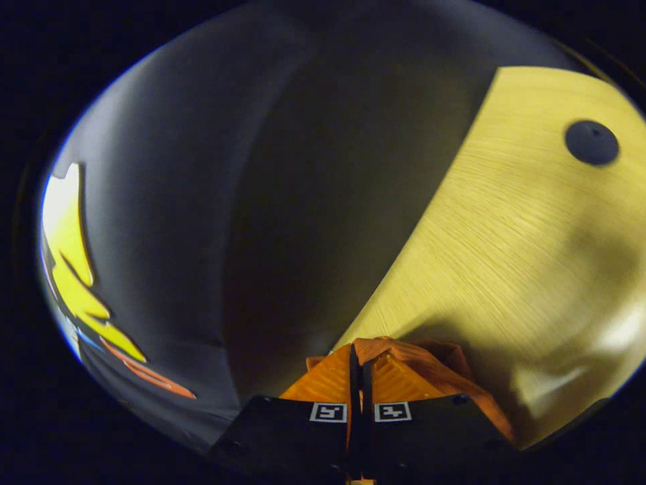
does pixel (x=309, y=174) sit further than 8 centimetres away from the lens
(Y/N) Y
